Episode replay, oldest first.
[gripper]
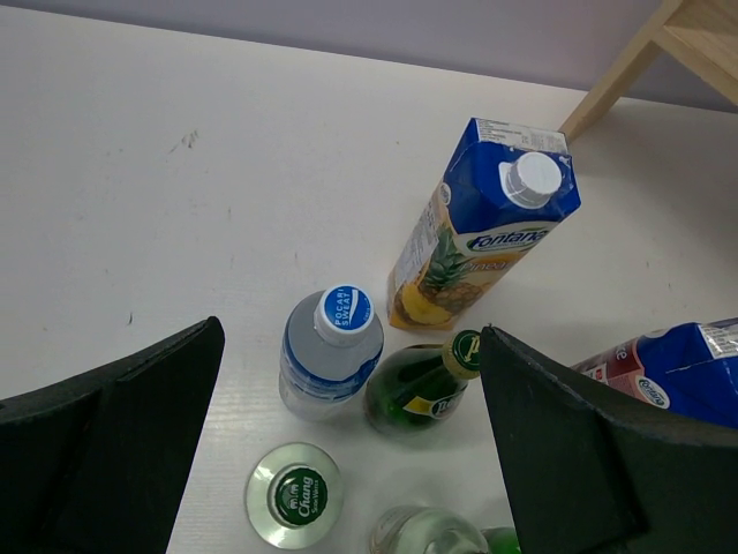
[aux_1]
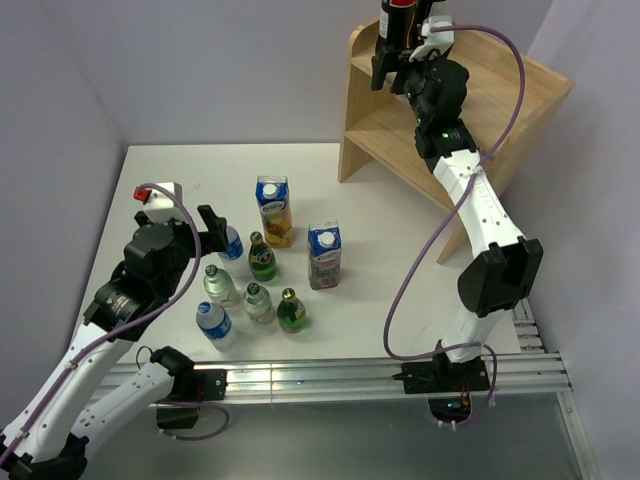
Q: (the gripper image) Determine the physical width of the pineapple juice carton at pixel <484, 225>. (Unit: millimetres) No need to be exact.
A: 79 mm.
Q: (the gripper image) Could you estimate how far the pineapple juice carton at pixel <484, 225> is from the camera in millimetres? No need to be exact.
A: 284 mm.
